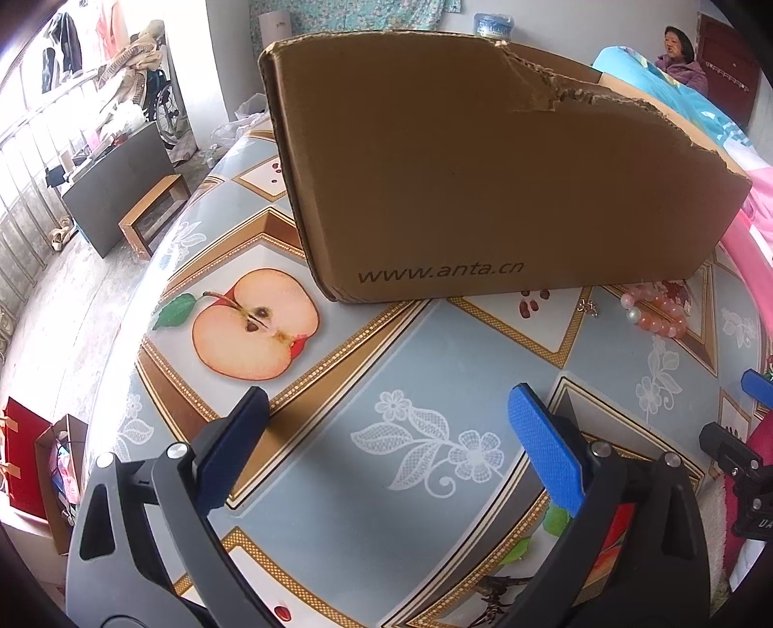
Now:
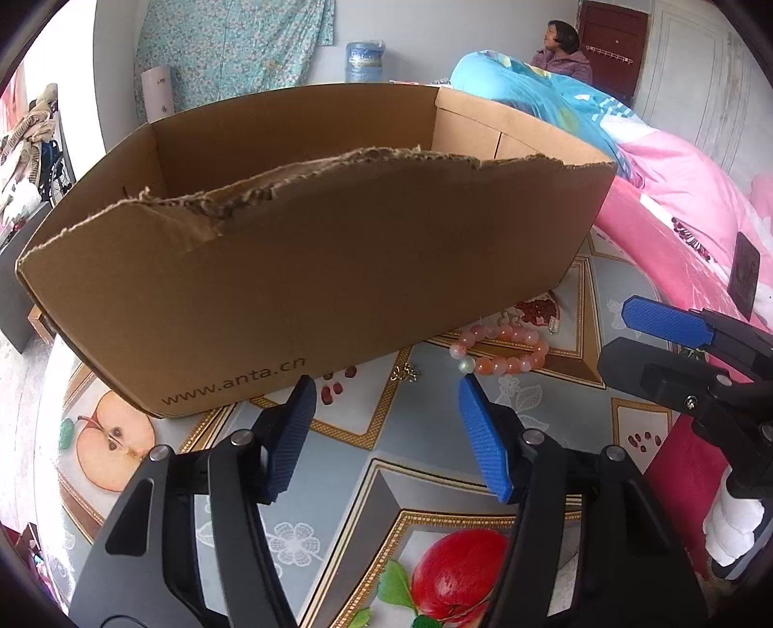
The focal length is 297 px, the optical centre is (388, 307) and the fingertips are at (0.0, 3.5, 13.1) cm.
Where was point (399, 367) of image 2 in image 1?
[584, 301]
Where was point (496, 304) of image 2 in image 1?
[654, 273]
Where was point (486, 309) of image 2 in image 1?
[647, 275]
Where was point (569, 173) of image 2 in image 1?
[727, 176]
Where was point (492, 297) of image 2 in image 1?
[656, 264]
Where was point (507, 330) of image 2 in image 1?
[659, 297]
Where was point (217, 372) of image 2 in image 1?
[447, 254]
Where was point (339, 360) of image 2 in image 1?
[543, 278]
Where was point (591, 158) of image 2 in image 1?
[737, 170]
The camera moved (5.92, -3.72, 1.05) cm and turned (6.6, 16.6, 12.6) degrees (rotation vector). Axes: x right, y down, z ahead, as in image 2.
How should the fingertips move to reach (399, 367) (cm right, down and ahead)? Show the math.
In image 1: (584, 301)
Lens distortion: too large to triangulate
Depth by eye ≈ 15.9 cm
Right of the camera = (x - centre x) · depth / focal length = (399 - 388) · 15.9 / 297 = 0.6 cm
Down from the camera = (y - centre y) · depth / focal length = (367 - 307) · 15.9 / 297 = 3.2 cm
Offset = (right, down, depth) - fingertips = (0.6, 3.2, 15.9) - (0.0, 3.5, 13.1) = (0.6, -0.3, 2.8) cm
Is that point where the fingertips would close? no
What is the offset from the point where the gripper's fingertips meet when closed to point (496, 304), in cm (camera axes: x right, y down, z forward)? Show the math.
In image 1: (654, 273)
Lens distortion: too large to triangulate
Depth by eye ≈ 18.3 cm
Right of the camera ≈ 7.0 cm
Down from the camera ≈ -0.2 cm
Offset = (right, down, depth) - fingertips = (7.0, -0.2, 18.3) - (0.0, 3.5, 13.1) = (7.0, -3.7, 5.2) cm
Is that point where the fingertips would close? no
